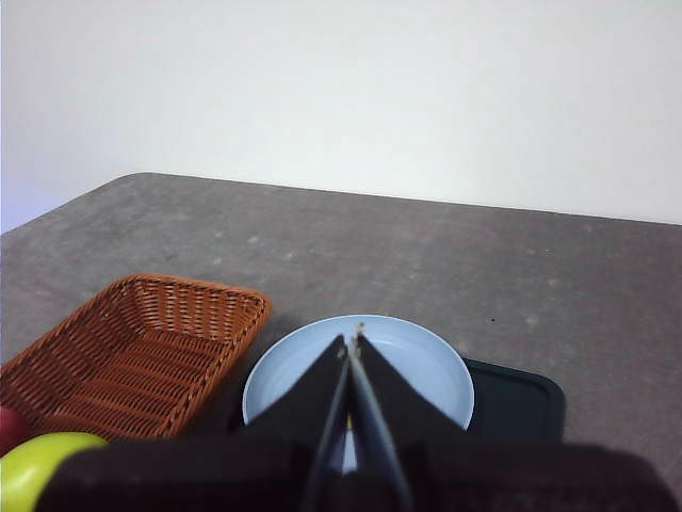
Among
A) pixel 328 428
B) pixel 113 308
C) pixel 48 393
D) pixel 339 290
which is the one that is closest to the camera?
pixel 328 428

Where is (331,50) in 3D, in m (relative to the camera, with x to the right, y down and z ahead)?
(-0.027, -0.317, 0.749)

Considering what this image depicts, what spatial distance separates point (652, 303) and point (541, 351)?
6.16 inches

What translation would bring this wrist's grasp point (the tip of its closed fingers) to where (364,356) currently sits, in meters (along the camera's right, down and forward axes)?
(0.003, -0.006, -0.011)

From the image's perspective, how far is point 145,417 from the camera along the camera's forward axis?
43.3cm

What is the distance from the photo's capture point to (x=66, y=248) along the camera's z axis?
2.471 feet

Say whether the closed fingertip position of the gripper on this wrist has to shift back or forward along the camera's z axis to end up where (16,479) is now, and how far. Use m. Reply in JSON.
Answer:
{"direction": "forward", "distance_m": 0.192}

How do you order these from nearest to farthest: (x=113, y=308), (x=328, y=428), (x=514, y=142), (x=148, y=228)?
(x=328, y=428)
(x=113, y=308)
(x=514, y=142)
(x=148, y=228)

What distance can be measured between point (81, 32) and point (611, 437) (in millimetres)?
1048

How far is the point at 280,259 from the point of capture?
2.214 ft

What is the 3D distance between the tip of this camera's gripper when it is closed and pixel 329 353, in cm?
1.2

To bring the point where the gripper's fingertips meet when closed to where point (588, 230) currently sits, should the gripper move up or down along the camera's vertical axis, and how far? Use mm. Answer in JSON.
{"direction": "up", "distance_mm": 63}

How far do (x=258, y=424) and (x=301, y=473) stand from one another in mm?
20

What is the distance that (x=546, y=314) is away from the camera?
0.53 metres

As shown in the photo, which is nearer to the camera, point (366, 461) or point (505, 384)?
point (366, 461)

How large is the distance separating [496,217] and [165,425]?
55.6 cm

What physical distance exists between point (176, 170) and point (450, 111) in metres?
0.57

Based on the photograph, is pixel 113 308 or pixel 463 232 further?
pixel 463 232

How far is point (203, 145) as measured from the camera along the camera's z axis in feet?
3.07

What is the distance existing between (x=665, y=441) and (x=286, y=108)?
70.0 cm

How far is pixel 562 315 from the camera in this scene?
52.9 centimetres

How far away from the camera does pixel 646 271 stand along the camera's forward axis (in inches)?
23.08

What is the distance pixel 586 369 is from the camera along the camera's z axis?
1.502 ft

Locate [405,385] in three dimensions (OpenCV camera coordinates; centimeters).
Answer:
(1.2, 2.7, 10.0)

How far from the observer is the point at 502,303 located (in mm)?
555

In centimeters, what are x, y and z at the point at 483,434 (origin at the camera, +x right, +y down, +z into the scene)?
(11.1, 15.0, 40.1)

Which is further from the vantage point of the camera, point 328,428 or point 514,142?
point 514,142
